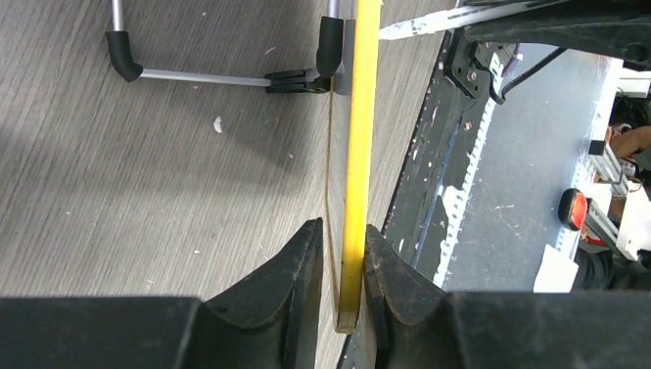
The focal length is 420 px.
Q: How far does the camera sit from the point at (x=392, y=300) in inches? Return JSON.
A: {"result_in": 3.0}
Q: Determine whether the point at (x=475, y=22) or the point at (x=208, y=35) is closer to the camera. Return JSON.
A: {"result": "point at (x=475, y=22)"}
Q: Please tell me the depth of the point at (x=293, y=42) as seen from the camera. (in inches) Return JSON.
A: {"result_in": 12.0}
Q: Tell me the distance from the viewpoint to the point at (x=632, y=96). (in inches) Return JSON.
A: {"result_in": 127.4}
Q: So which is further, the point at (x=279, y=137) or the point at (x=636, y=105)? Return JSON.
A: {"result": "point at (x=636, y=105)"}
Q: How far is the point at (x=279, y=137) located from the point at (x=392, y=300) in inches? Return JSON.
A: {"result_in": 9.5}
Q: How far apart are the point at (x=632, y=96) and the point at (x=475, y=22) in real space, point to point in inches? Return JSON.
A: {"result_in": 153.9}
